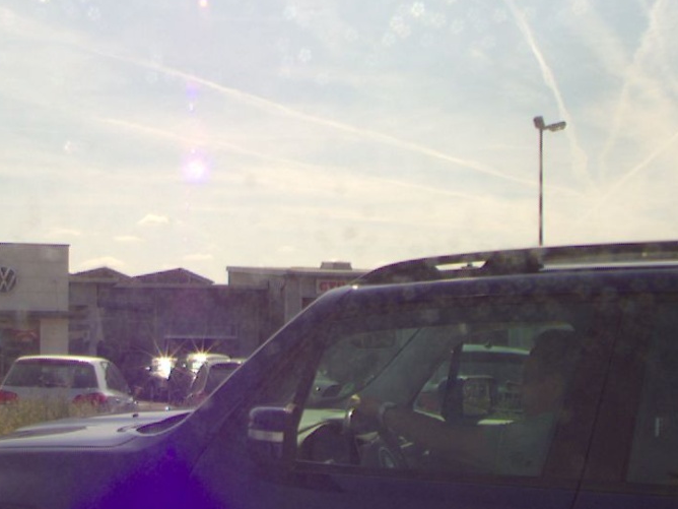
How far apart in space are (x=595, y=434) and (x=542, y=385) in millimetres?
362

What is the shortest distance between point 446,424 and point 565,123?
127 feet

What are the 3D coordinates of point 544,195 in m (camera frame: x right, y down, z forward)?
(7.60, -2.09, 40.05)

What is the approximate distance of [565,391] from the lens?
2.85 metres

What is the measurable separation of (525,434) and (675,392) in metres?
0.43

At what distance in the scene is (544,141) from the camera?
40150mm

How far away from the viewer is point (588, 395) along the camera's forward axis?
281cm

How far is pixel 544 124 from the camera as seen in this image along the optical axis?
39.6 meters

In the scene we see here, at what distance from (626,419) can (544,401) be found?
1.39 feet

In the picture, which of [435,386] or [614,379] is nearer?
[614,379]

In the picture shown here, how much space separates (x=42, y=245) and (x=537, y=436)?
105 ft

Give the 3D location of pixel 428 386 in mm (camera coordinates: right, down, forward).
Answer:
(338, 503, 4026)

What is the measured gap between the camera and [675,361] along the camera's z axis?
244 centimetres

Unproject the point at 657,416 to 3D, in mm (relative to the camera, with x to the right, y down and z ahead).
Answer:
(715, 361, 2431)

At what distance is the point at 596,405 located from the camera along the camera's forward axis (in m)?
2.47

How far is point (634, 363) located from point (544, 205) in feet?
125

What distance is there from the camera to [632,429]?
244 centimetres

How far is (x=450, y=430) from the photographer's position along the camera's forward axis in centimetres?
286

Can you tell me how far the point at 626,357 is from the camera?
249 cm
